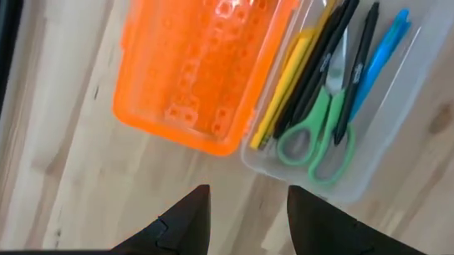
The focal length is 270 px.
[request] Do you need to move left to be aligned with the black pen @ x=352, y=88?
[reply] no
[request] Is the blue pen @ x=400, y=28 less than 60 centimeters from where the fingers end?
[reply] yes
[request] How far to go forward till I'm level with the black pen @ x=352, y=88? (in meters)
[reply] Approx. 0.172 meters.
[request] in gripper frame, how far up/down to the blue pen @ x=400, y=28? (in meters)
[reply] Up: 0.080 meters.
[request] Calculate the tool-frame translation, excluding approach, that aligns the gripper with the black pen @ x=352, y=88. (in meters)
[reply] Right: 0.110 meters, up: 0.025 meters.
